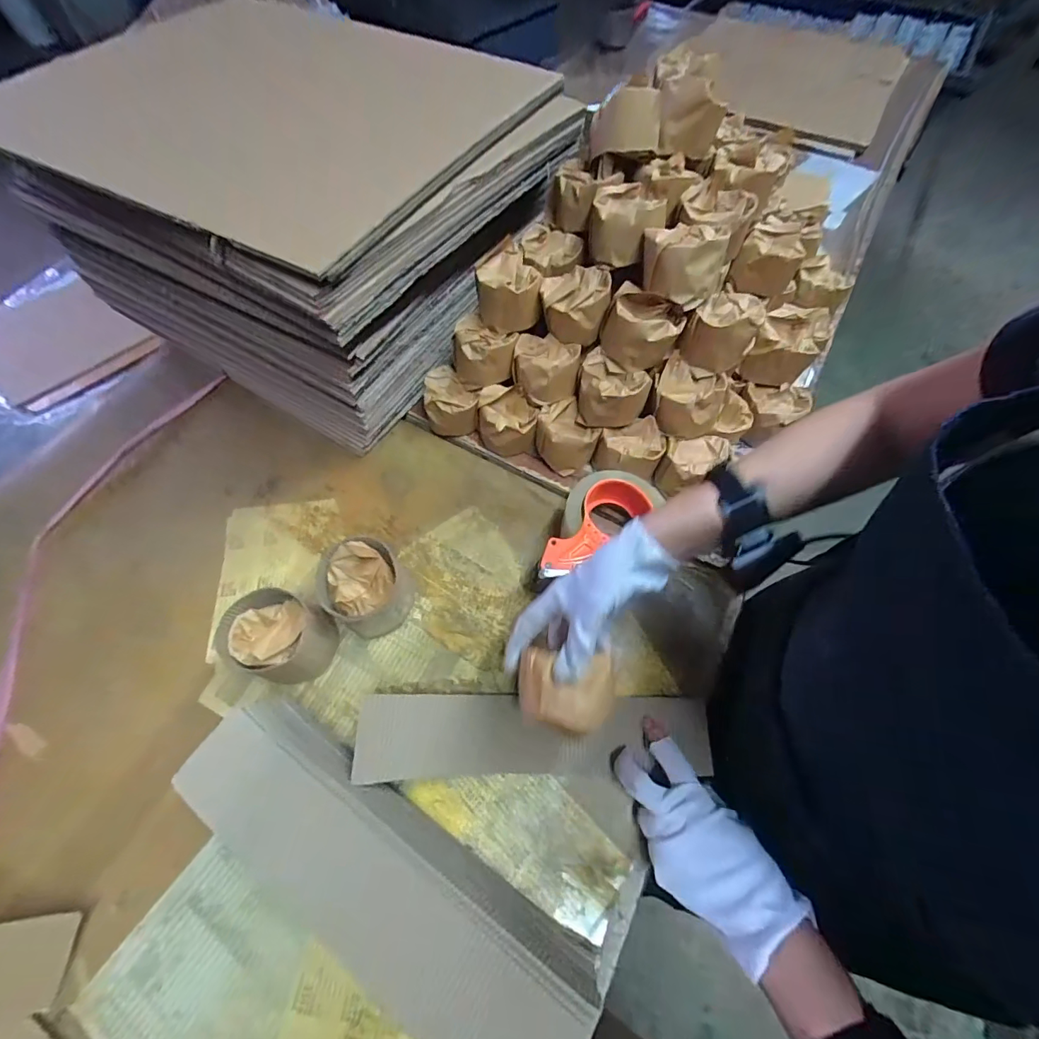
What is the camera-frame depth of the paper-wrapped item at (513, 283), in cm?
56.8
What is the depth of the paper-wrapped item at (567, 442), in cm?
59.3
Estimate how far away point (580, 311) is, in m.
0.522
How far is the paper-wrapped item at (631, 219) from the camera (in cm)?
53.0
